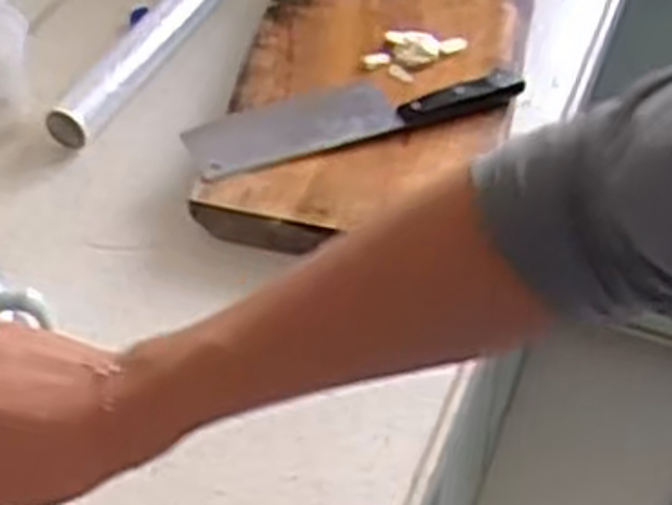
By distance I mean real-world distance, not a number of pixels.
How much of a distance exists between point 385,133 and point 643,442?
2.205 feet

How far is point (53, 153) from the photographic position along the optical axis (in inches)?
43.58

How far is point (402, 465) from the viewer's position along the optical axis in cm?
88.3

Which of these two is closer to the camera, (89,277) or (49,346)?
(49,346)

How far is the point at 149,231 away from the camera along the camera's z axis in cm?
104.1

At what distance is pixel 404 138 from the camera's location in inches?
41.94

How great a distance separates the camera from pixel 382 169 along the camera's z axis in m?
1.052

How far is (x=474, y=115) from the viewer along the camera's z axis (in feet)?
3.558

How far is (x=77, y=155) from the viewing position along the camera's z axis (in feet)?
3.627

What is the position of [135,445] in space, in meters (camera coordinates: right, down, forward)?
(-0.083, 0.080, 0.523)

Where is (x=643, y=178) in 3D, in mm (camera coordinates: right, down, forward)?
(109, -26, 428)

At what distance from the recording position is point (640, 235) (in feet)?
1.436

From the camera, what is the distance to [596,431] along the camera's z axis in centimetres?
151.5

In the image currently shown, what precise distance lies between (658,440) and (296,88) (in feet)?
2.337

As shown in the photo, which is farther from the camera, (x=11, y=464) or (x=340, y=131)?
(x=340, y=131)

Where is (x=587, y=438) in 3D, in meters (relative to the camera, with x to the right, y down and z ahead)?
(0.310, 0.228, 1.517)

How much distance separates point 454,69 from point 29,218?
40.7 centimetres

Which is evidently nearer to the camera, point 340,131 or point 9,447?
point 9,447

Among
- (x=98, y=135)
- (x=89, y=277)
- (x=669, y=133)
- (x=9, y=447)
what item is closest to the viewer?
(x=669, y=133)

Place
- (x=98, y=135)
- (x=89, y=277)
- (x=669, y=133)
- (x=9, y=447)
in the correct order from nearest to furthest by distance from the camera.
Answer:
(x=669, y=133)
(x=9, y=447)
(x=89, y=277)
(x=98, y=135)

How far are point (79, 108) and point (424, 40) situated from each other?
0.332m

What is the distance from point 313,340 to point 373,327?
0.084ft

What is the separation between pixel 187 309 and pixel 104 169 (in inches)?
7.23
